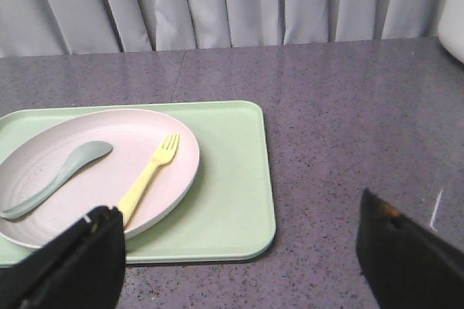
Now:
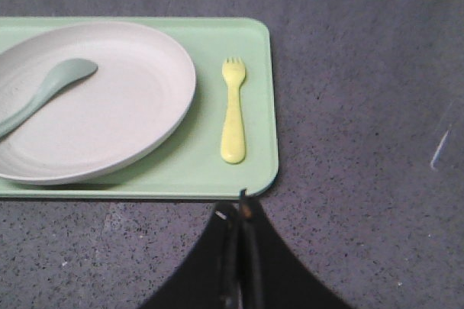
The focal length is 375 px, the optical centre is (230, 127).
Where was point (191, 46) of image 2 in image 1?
[194, 126]
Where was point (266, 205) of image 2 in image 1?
[267, 264]
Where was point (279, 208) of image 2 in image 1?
[279, 266]
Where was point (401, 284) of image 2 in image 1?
out of view
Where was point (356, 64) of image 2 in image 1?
[340, 135]
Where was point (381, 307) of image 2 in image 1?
out of view
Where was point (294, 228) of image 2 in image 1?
[293, 284]
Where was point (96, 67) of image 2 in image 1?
[112, 147]
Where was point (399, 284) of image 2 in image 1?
out of view
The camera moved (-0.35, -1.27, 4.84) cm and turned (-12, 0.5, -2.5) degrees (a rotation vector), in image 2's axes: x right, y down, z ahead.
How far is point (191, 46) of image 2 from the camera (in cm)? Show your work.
Match in image 1: (194, 126)
Lens distortion: small
With the camera's turn undone = (194, 126) rotated by (12, -0.5, 2.5) degrees = (192, 45)
Disparity in x = 192 − 191 = 1 px, too small to triangulate
Depth by eye ≈ 46.0 cm
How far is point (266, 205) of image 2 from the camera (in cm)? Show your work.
Match in image 1: (267, 264)
Lens distortion: small
With the camera's turn undone = (267, 264) rotated by (12, -0.5, 2.5) degrees = (258, 181)
Disparity in y = 181 − 205 = -24 px
Pixels from centre = 181 − 127 = 54 px
Depth = (focal length × move down − pixels from centre × move ahead) / disparity = (375 × (-1.27) − 54 × 4.84) / (-24) = (-476.25 − 261.36) / (-24) = -737.61 / (-24) = 30.7 cm
